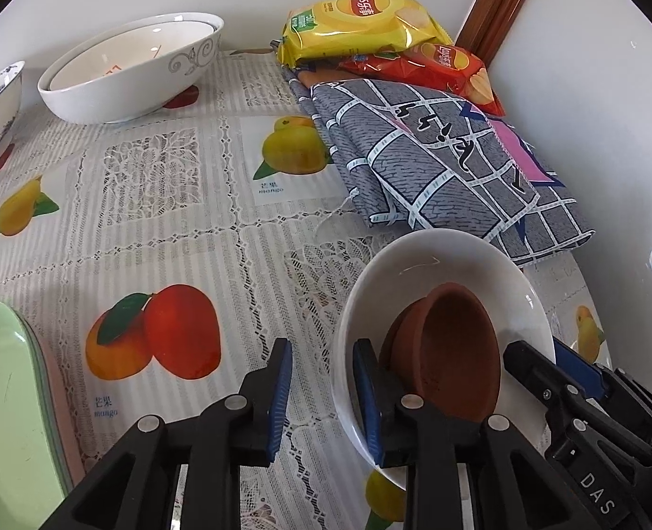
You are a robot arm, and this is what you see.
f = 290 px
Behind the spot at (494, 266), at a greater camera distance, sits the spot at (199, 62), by 5.0 cm.
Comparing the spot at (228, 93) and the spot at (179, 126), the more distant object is the spot at (228, 93).
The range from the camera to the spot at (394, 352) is 11.2 cm.
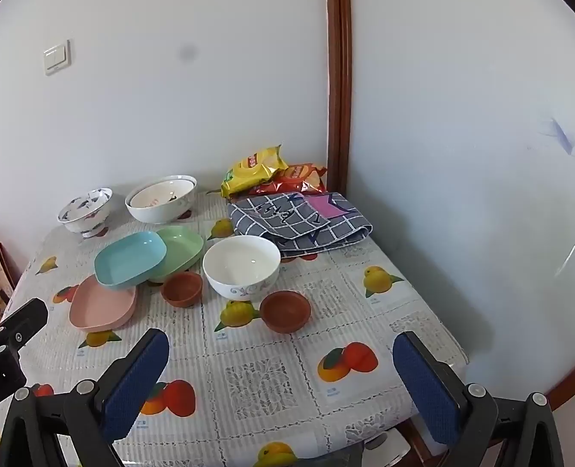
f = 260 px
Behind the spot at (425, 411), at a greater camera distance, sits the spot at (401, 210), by 54.9 cm.
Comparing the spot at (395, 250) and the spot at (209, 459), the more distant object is the spot at (395, 250).
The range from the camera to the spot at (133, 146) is 64.1 cm.
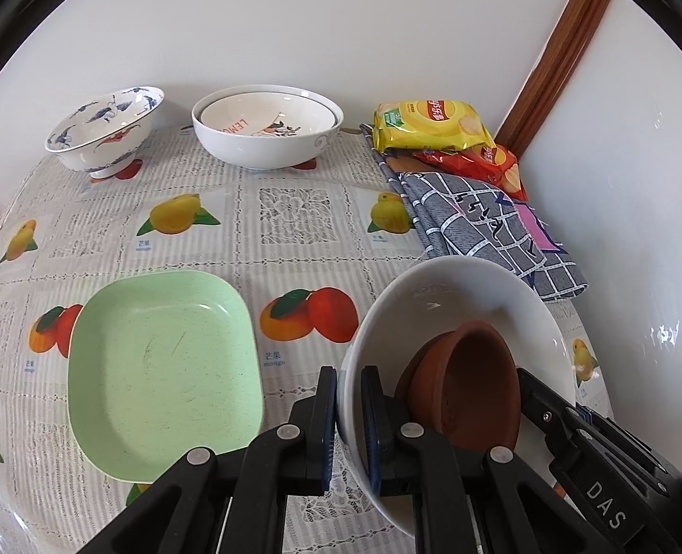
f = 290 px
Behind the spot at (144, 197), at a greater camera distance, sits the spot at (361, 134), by 19.6 cm.
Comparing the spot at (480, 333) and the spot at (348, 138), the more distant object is the spot at (348, 138).
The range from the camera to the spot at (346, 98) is 44.6 cm.
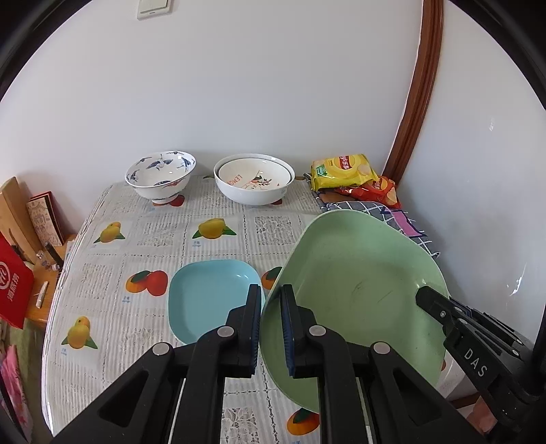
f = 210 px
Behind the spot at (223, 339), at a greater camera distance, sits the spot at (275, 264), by 31.4 cm.
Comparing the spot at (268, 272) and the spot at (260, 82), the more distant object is the spot at (260, 82).
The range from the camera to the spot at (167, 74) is 36.2 cm.
